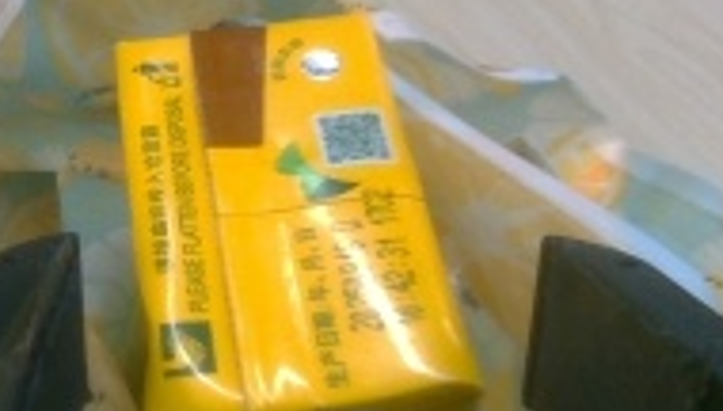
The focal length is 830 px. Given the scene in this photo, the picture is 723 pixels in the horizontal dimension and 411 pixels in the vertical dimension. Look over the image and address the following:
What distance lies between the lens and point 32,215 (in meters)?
0.211

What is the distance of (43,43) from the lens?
0.173 m

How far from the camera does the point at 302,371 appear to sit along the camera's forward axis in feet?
0.330

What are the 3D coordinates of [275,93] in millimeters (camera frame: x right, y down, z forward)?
(-13, -17, 124)

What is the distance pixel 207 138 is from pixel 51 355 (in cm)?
4.5

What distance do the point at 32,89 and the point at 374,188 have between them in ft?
0.320

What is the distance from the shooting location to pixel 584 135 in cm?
24.1

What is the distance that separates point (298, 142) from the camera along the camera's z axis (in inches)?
4.69

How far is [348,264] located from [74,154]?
10.9 cm

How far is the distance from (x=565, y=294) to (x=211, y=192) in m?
0.047

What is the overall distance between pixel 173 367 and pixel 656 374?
53 mm

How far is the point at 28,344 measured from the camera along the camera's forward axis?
7.4 cm

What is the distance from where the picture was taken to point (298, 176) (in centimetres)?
11.6

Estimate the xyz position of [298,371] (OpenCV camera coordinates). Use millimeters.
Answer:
(-8, 20, 101)

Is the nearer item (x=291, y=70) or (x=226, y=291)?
(x=226, y=291)

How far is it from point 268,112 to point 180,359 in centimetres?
4.1

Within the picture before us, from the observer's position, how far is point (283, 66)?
0.127 meters

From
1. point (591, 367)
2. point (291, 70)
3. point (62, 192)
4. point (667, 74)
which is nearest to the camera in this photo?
point (591, 367)

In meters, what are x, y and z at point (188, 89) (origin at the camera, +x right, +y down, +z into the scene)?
(-0.026, -0.017, 0.123)

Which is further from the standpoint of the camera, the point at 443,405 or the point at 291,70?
the point at 291,70

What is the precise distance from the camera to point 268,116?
0.399 feet

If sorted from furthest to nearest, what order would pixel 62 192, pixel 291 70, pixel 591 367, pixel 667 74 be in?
pixel 667 74
pixel 62 192
pixel 291 70
pixel 591 367

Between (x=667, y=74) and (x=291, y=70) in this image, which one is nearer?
(x=291, y=70)
